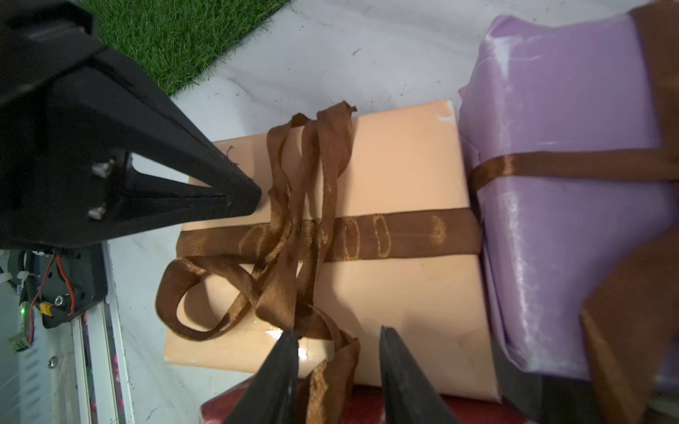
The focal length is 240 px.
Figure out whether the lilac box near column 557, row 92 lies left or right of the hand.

right

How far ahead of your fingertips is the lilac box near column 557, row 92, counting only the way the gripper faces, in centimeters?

4.5 cm

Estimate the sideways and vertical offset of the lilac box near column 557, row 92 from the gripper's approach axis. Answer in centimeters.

right: 9.0 cm; up: 8.4 cm

